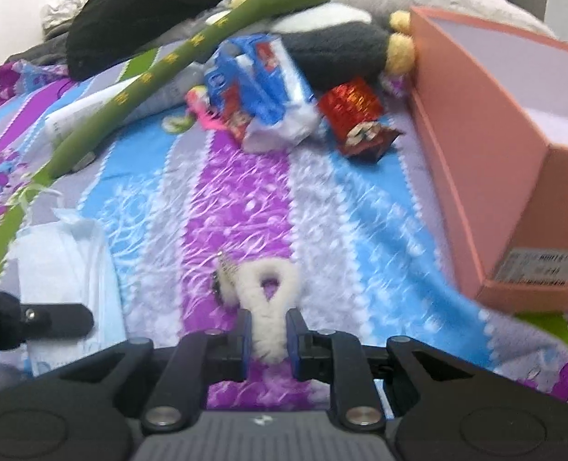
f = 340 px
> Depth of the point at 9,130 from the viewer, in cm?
Roughly 43.6 cm.
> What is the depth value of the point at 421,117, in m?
Somewhere near 0.309 m.
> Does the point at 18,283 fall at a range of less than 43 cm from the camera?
yes
